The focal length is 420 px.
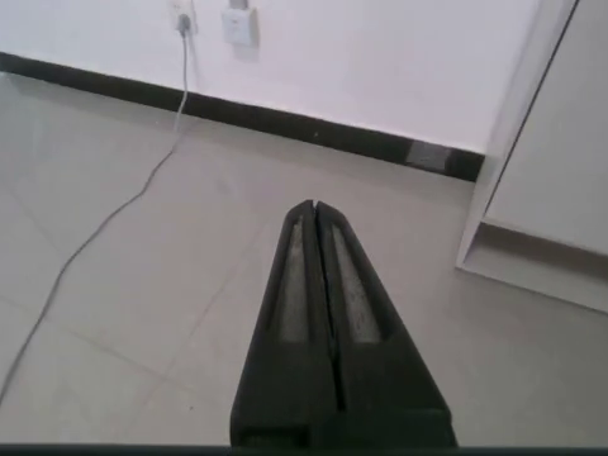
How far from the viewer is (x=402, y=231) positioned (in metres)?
0.787

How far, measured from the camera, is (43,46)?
109.0cm

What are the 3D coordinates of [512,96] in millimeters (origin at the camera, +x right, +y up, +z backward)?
(318, 200, -653)

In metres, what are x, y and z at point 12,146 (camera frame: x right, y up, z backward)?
(-0.743, 0.208, -1.012)

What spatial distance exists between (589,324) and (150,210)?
0.807 m

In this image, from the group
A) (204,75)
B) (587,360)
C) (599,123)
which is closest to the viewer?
(599,123)

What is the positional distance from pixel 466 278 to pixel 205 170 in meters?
0.575

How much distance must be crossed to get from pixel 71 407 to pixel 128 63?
2.646 ft

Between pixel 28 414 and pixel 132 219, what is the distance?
39.2 cm

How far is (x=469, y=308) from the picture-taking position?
68.1 centimetres

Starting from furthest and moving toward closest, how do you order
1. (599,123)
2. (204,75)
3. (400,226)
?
(204,75), (400,226), (599,123)

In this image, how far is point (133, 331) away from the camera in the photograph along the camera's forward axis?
677 millimetres

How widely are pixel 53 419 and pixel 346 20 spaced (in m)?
0.816

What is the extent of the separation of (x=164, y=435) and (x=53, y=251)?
45.0cm

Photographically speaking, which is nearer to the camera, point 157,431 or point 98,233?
point 157,431

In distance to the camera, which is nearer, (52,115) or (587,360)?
(587,360)

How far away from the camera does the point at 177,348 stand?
65.3cm

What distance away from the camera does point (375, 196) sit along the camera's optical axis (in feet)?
2.773

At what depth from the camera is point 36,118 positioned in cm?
108.5

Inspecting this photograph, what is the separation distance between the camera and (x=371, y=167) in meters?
0.899

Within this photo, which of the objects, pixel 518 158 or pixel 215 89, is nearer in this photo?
pixel 518 158

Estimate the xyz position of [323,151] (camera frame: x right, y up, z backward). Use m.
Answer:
(0.042, 0.171, -0.938)

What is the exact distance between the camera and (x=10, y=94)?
3.834ft
